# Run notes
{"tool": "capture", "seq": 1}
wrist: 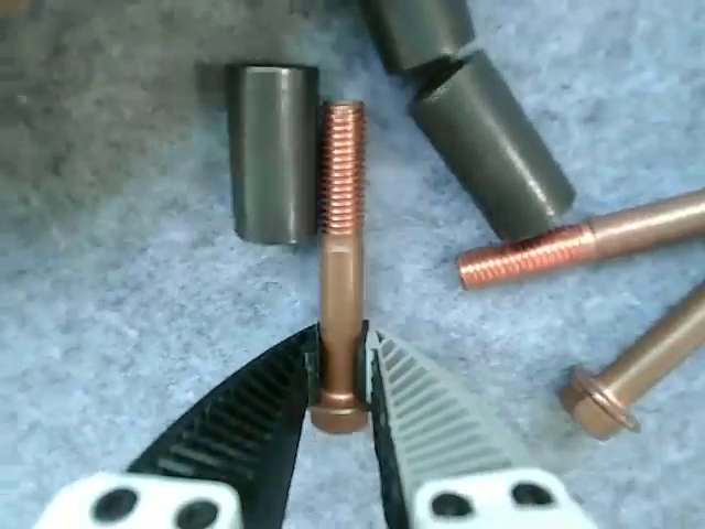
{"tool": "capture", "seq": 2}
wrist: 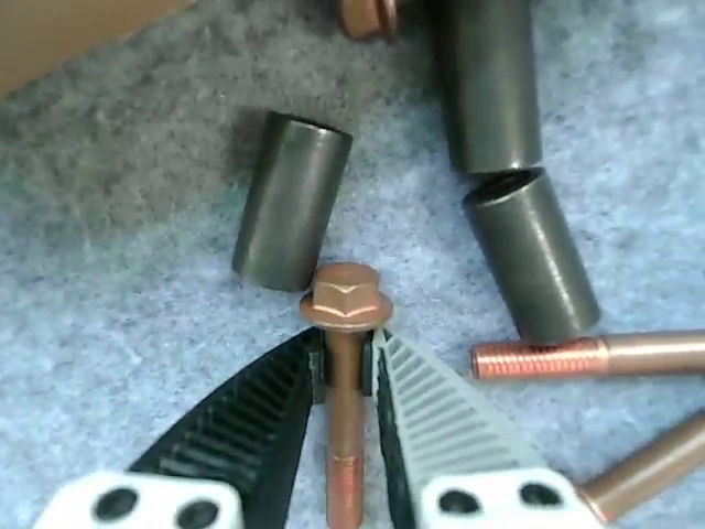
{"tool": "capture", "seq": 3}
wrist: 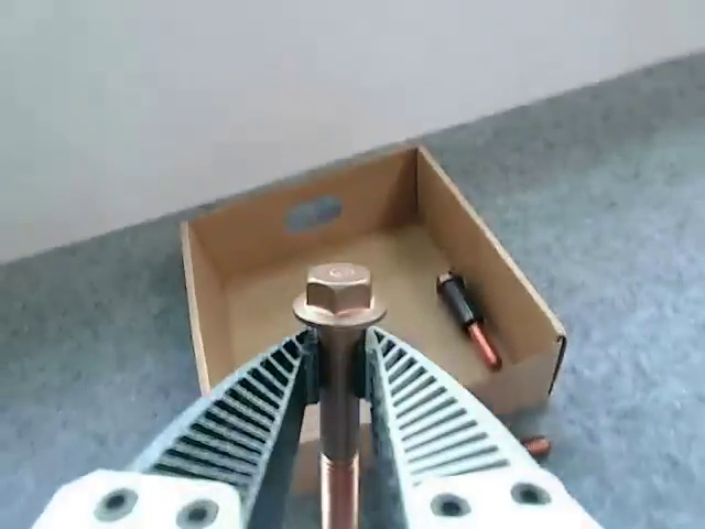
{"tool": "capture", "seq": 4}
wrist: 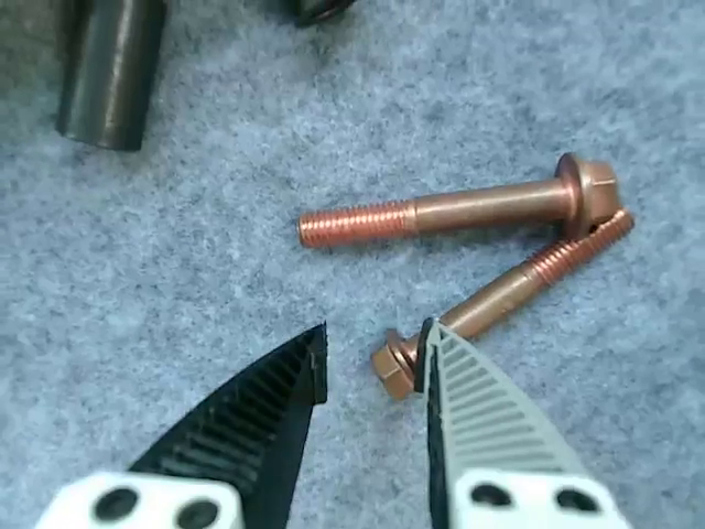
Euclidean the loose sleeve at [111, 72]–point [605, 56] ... 11.1 centimeters
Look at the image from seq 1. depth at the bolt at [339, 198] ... 10.5 centimeters
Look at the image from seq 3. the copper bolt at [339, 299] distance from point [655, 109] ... 52.7 centimeters
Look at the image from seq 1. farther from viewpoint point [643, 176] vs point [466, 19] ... point [643, 176]
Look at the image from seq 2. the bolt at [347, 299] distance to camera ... 10.2 centimeters
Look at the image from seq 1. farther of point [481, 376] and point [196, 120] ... point [481, 376]
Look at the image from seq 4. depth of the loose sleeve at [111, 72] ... 10.8 centimeters
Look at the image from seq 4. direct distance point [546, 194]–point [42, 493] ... 17.7 centimeters
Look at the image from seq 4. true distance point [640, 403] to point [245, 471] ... 12.3 centimeters
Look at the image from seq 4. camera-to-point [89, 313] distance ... 13.9 centimeters
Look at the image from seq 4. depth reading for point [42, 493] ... 16.1 centimeters
